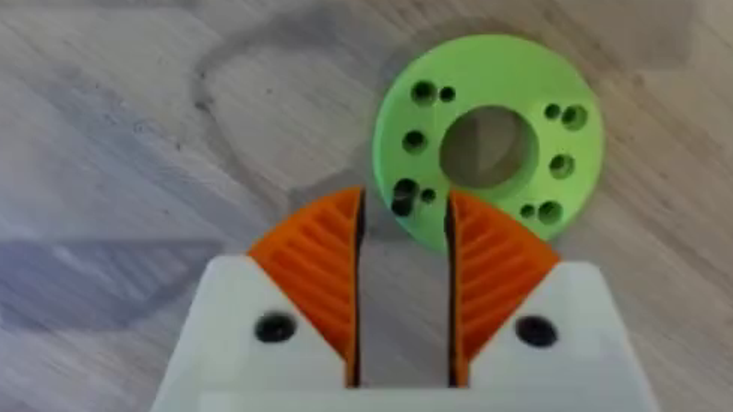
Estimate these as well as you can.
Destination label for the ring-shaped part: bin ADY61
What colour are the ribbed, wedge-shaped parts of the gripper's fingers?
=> Orange
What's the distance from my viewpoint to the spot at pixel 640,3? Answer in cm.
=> 20.5 cm.
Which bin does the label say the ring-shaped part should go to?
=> Bin ADY61
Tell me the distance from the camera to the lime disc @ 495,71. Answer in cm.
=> 19.7 cm.
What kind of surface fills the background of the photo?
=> A greyish wood-grain surface
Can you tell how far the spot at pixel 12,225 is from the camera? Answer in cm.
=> 24.1 cm.
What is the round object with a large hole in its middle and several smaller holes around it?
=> It is a flat ring-shaped disc, like a flange or mounting plate.
